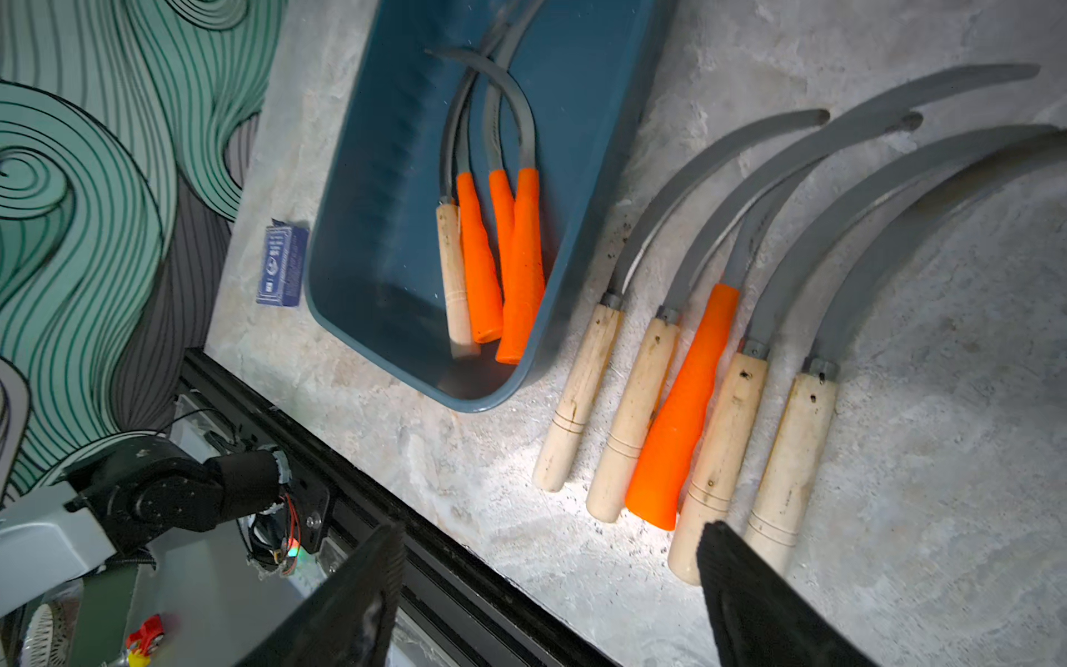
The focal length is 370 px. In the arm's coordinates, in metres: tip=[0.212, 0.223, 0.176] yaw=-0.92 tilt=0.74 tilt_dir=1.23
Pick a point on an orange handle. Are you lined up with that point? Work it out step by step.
Orange handle: at (682, 417)
Where the gripper would land if lowered straight down: (657, 452)
Offset right in the picture ≈ 0.015 m
Offset up in the picture ≈ 0.020 m
Picture right, in the arm's axes = (cos(yaw), sin(yaw)) = (cos(-0.92), sin(-0.92)) = (0.606, -0.796)
Picture up, in the arm's axes = (-sin(yaw), cos(yaw)) = (0.796, 0.606)
Move = offset right × picture right + offset up × picture up = 0.015 × (0.606, -0.796) + 0.020 × (0.796, 0.606) = (0.025, 0.000) m
Goal = tip + move = (0.212, 0.223) + (0.025, 0.000) = (0.237, 0.223) m
Distance to move = √(0.025² + 0.000²) = 0.025 m
Lined up (within 0.02 m)? 0.025 ≥ 0.02, so no
